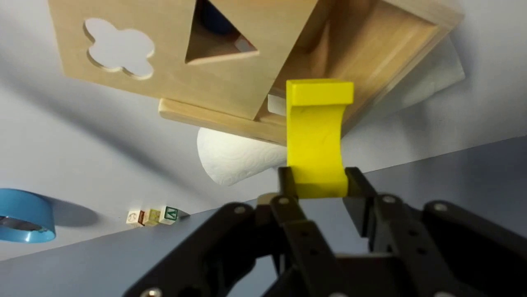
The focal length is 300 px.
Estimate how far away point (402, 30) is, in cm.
18.3
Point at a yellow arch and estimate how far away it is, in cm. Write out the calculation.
Location: (315, 140)
Opposite edges: (314, 198), (320, 79)
Span in the image = √((320 - 314)² + (198 - 79)²) = 119 px
Physical span ≈ 6.3 cm
Depth = focal length · physical span / span in the image = 300 · 6.3 / 119 = 15.9 cm
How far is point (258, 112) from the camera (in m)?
0.245
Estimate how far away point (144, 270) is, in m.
0.704
